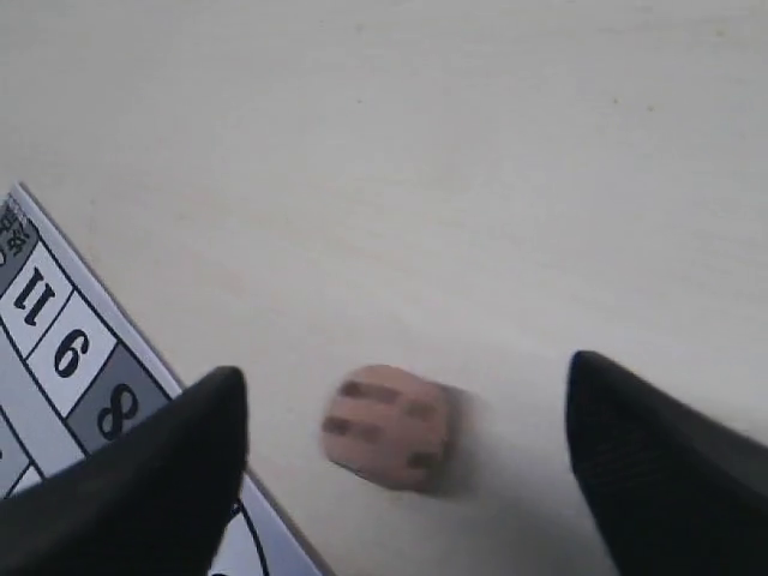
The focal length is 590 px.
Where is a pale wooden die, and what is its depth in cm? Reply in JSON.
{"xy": [409, 423], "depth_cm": 18.0}
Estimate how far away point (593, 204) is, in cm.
20.0
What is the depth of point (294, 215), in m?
0.253
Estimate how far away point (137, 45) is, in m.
0.336
